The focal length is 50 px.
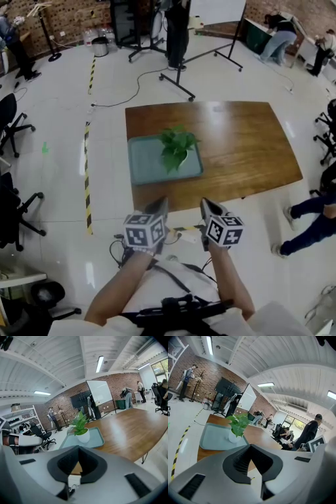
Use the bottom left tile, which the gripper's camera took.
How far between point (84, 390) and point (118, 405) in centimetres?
255.5

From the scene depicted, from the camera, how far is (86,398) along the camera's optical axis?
2.505 metres

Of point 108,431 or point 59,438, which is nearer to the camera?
point 108,431

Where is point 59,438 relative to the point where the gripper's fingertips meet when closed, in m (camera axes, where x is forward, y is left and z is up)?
(2.200, 1.213, -0.899)

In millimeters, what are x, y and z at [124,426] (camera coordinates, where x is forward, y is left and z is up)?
(351, -336, -57)

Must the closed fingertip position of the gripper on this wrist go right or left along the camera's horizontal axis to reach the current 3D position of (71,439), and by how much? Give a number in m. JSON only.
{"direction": "left", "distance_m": 0.095}

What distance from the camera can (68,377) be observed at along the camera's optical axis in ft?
7.733

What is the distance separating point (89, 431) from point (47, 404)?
14.605 ft

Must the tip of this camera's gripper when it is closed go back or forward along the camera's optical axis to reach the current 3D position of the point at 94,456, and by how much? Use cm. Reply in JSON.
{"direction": "back", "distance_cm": 3.0}

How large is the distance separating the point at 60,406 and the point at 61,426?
160.0 centimetres

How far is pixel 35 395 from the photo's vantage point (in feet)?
7.789

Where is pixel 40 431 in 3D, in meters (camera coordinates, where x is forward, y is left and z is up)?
(1.680, 1.881, -0.490)

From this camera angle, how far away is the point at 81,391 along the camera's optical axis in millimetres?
2524

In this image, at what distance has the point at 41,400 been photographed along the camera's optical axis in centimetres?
306.9

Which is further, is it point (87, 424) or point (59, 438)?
point (59, 438)

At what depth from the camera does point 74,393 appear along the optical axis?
3.090 metres

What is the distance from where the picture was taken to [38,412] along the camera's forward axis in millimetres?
3695

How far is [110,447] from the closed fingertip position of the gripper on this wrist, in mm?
248

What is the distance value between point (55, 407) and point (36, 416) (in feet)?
5.793

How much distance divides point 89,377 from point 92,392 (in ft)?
7.889

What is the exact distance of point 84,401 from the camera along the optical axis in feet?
8.168

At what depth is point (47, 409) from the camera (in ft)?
11.567

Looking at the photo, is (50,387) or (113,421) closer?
(113,421)

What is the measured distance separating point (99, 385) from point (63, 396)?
2.642m

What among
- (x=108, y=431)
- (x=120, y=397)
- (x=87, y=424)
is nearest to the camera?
(x=108, y=431)

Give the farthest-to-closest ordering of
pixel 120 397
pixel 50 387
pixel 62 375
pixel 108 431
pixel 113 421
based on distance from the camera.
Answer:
pixel 120 397 > pixel 50 387 > pixel 62 375 > pixel 113 421 > pixel 108 431

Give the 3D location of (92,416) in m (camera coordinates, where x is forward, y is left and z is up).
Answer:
(3.017, -0.510, 0.208)
